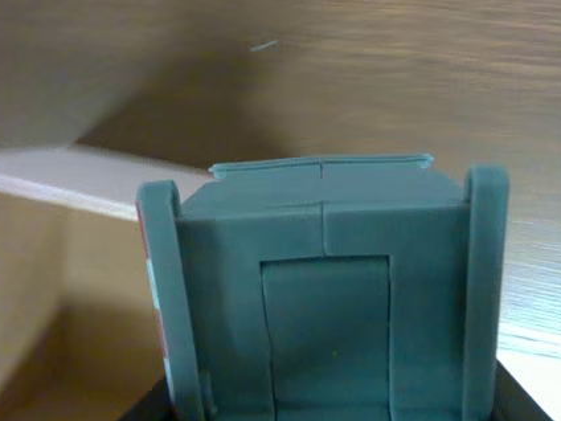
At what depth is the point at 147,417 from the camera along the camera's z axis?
66 millimetres

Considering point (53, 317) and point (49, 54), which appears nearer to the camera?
point (49, 54)

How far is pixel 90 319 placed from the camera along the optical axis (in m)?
0.34

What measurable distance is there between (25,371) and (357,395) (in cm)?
32.8

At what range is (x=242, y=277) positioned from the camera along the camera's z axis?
0.218 feet

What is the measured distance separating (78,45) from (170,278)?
0.29 meters

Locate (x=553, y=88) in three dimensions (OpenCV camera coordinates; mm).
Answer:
(150, -67, 221)

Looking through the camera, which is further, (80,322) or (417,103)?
(80,322)

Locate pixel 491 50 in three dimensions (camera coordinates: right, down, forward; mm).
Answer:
(117, -88, 226)

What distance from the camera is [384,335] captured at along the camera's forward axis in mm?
68

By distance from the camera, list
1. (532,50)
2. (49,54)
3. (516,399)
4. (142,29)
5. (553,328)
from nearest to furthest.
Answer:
(516,399) < (532,50) < (553,328) < (142,29) < (49,54)

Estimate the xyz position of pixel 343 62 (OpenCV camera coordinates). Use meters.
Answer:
(0.038, -0.087, 0.250)

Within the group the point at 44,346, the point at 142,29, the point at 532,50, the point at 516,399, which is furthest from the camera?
the point at 44,346

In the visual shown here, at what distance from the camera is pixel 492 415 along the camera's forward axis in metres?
0.07

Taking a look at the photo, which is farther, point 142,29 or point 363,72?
point 142,29

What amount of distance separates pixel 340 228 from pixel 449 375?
3.1 centimetres

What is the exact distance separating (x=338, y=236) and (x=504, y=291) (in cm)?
23.4

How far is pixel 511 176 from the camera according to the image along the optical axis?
0.777ft

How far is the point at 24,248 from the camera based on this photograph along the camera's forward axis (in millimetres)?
299

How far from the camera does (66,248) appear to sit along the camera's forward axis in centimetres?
33.3

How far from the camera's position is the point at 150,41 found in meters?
0.28

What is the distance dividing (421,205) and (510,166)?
209mm

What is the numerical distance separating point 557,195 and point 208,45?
0.745 feet
